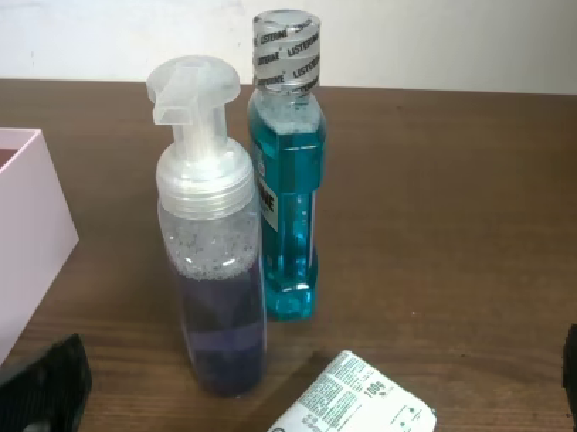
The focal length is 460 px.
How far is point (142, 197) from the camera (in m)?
0.390
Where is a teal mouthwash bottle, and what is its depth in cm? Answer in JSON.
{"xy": [285, 109], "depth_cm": 21.4}
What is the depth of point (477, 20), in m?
0.556
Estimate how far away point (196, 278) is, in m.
0.191
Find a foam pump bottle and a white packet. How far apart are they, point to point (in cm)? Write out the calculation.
Foam pump bottle: pixel (206, 184), depth ~ 18.1 cm
White packet: pixel (355, 411), depth ~ 20.7 cm
Offset across the image ~ 11.9 cm
Depth offset = 20.7 - 18.1 = 2.6 cm
Distance = sqrt(offset across the image**2 + depth offset**2) = sqrt(11.9**2 + 2.6**2) = 12.2 cm
